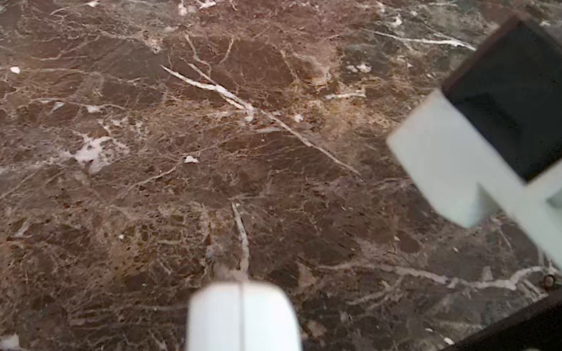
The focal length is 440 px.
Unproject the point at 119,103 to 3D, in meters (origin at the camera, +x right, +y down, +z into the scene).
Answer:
(-0.116, -0.049, 0.299)

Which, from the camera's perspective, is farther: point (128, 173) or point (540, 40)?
point (128, 173)

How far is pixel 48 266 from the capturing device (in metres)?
0.225

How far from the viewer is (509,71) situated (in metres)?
0.109

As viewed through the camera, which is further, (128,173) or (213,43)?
(213,43)

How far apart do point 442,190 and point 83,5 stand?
13.02 inches

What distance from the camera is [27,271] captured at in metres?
0.220

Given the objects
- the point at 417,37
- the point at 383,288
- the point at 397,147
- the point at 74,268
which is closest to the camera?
the point at 397,147

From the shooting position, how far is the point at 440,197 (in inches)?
4.74

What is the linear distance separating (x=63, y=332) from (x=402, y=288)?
7.97 inches

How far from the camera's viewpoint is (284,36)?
1.343 ft

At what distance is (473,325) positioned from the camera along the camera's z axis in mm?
303

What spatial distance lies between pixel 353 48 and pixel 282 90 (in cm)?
11.1

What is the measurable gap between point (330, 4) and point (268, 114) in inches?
7.49

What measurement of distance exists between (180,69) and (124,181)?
109mm

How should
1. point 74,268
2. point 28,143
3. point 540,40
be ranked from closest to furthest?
point 540,40 → point 74,268 → point 28,143

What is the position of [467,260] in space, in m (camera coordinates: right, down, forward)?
(0.128, 0.053, 0.333)

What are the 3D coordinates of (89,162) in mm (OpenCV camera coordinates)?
(-122, -9, 266)

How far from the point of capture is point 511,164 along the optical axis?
0.111 meters

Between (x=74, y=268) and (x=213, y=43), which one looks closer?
(x=74, y=268)

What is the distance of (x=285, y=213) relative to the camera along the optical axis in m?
0.298

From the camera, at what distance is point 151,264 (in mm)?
247

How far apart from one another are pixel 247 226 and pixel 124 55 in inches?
6.31
